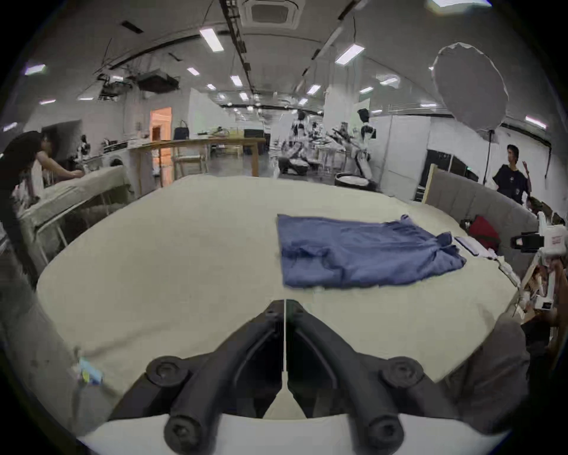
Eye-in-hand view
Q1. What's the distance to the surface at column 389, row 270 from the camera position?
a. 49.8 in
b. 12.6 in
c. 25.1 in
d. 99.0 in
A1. b

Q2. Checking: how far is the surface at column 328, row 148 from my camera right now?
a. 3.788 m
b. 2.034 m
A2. a

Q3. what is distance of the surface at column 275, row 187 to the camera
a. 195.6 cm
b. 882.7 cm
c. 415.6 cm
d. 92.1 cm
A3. d

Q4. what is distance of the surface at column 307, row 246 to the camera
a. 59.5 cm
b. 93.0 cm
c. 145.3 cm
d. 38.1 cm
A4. d

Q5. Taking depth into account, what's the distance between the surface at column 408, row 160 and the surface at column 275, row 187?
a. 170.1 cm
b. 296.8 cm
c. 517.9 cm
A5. b

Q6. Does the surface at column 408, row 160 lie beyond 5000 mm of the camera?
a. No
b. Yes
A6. a

